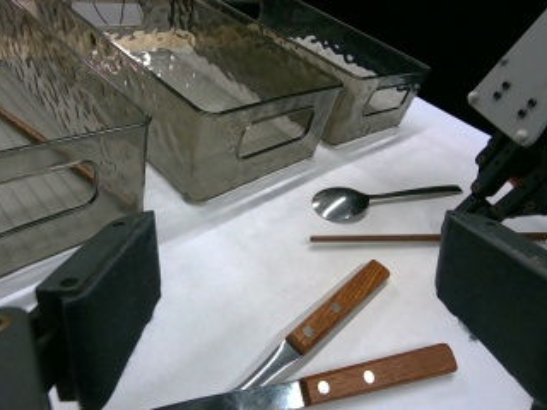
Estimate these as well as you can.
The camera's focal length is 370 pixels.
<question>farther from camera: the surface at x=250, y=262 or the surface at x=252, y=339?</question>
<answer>the surface at x=250, y=262</answer>
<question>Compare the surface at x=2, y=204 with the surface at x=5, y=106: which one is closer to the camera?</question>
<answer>the surface at x=2, y=204</answer>
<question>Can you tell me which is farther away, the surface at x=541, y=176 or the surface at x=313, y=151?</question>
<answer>the surface at x=313, y=151</answer>
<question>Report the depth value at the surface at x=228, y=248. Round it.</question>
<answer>around 25 cm</answer>
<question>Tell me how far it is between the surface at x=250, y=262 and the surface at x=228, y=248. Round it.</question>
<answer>around 2 cm</answer>
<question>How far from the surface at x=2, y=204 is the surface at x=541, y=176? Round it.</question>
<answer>around 35 cm</answer>
